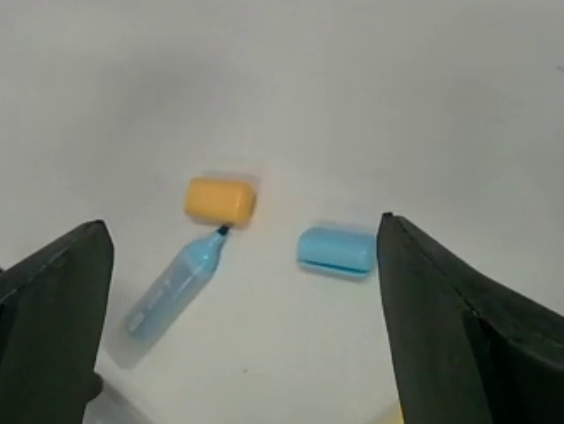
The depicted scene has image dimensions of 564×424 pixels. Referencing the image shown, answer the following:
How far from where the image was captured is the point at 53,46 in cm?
50.7

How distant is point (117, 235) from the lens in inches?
16.93

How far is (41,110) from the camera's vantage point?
49.5 cm

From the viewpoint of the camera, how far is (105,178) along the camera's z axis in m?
0.447

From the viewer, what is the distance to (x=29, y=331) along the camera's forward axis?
0.101m

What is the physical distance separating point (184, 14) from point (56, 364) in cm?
37.3

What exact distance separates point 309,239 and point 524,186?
10.7cm

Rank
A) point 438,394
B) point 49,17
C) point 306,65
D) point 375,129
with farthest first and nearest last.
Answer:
point 49,17 → point 306,65 → point 375,129 → point 438,394

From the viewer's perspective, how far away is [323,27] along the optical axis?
0.393 meters

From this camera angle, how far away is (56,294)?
113 millimetres

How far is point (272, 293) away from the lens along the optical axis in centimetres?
36.9

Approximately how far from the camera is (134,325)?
40.6cm

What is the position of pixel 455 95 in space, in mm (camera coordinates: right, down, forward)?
(90, -61, 345)

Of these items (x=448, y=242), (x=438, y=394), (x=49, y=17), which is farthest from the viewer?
(x=49, y=17)

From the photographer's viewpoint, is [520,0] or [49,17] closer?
[520,0]

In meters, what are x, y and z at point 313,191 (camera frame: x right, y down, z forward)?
(0.017, -0.012, 0.371)

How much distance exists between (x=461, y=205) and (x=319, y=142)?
88mm

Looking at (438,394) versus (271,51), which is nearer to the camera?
(438,394)

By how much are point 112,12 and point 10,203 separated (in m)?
0.159

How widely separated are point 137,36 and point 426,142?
23.2 centimetres

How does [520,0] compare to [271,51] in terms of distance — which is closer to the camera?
[520,0]

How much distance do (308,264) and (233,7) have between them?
18.4 centimetres

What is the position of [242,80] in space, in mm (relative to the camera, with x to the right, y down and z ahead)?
(-25, -82, 412)
